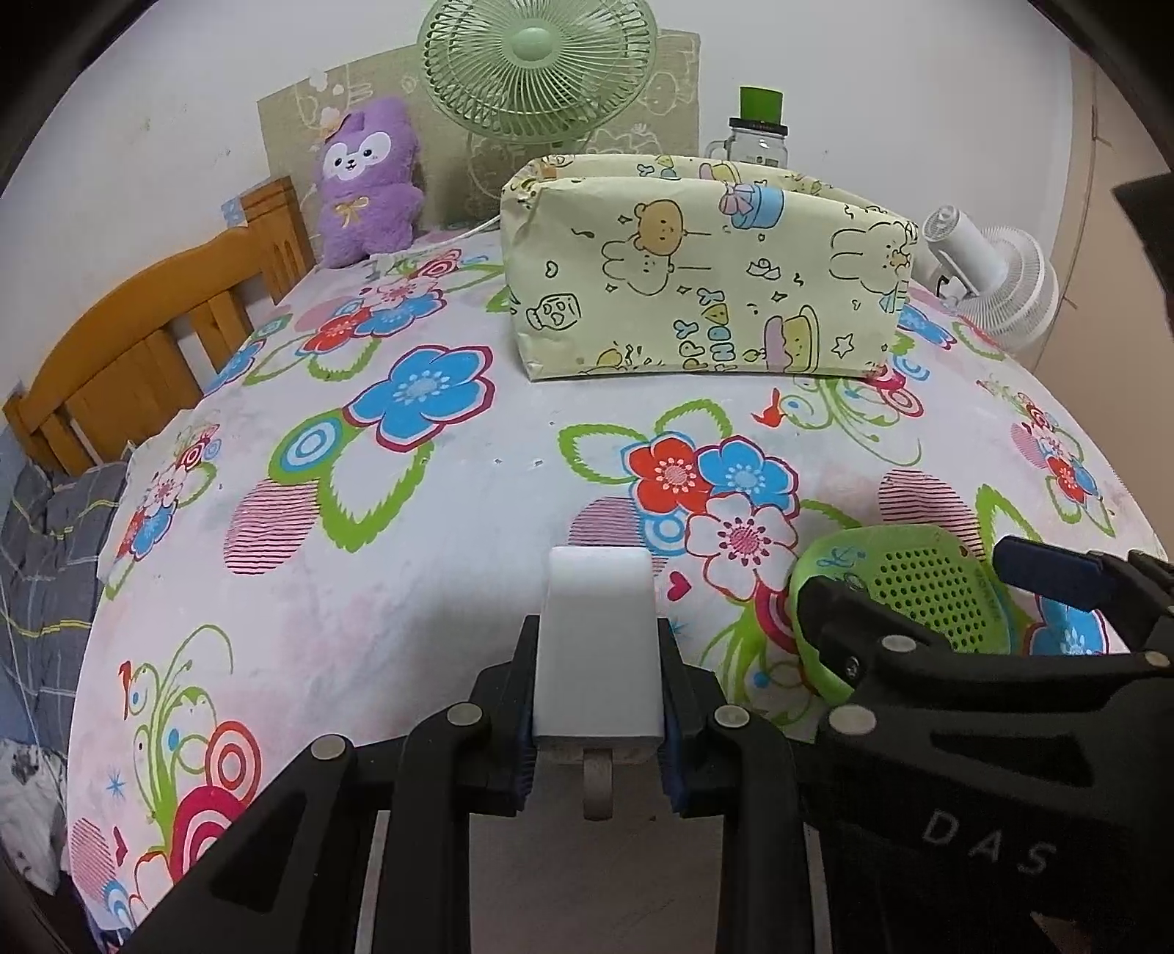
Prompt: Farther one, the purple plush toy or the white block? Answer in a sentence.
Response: The more distant is the purple plush toy.

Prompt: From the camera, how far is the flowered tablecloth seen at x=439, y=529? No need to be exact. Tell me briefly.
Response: About 16 cm.

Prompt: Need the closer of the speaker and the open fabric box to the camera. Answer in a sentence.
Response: The closer one is the speaker.

